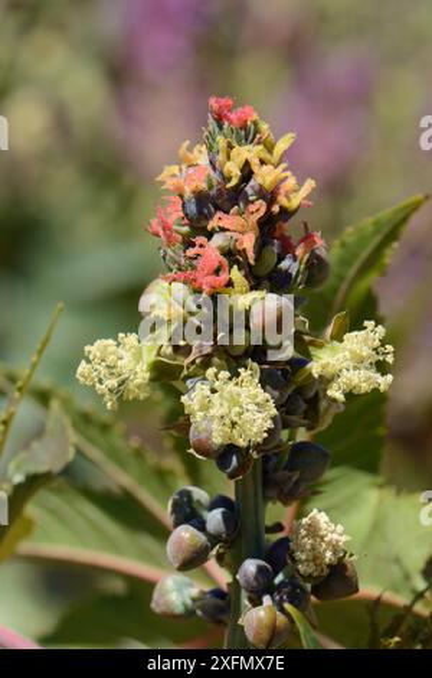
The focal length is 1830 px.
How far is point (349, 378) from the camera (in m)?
0.371
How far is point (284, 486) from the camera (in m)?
0.390
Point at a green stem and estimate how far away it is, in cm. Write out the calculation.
Position in the image: (245, 547)
Edge pixels: (234, 648), (258, 459)
Apparent size = √((258 − 234)² + (648 − 459)²) = 191 px
Physical size ≈ 4.0 cm
Distance from the camera = focal length × physical size / apparent size = 1830 × 4.0 / 191 = 38.3 cm
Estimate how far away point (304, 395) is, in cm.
38.2
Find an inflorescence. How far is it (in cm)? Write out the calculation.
Position in the image: (242, 378)
Edge pixels: (225, 97), (264, 646)
Apparent size = √((264 − 225)² + (646 − 97)²) = 550 px
Physical size ≈ 11.4 cm
Distance from the camera = focal length × physical size / apparent size = 1830 × 11.4 / 550 = 37.9 cm
